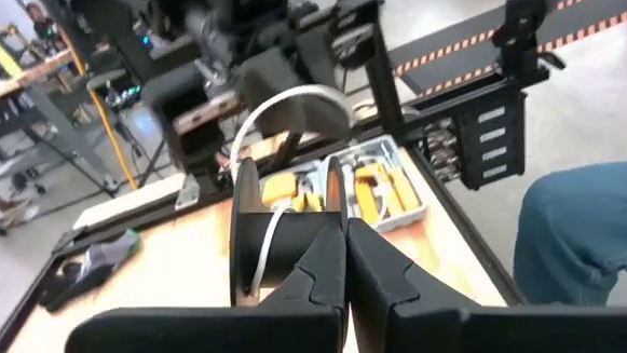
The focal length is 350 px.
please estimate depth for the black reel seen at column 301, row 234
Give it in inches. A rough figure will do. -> 5 inches
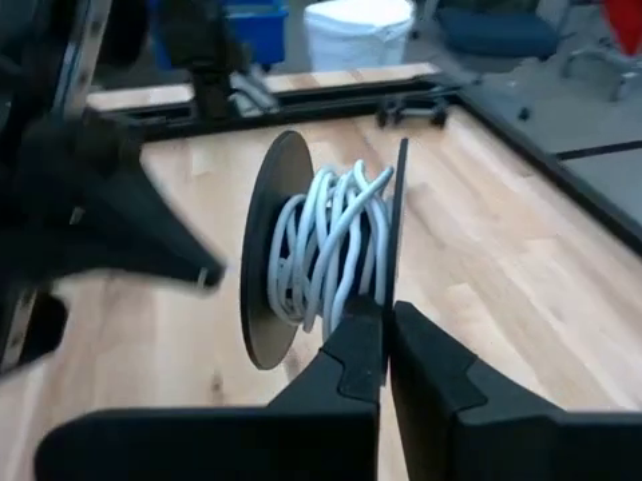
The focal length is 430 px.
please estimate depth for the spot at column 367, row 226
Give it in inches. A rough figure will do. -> 5 inches
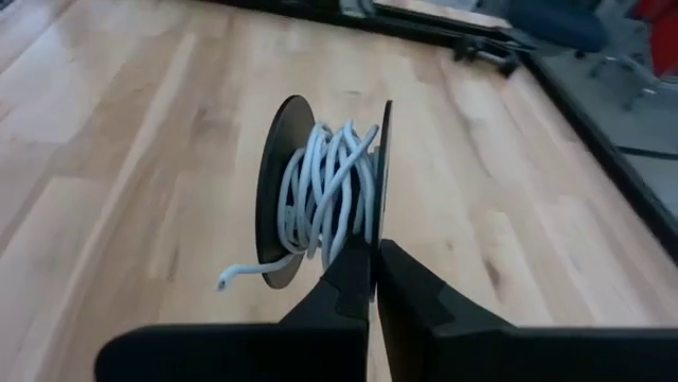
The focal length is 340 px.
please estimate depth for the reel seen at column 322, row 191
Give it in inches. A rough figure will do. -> 5 inches
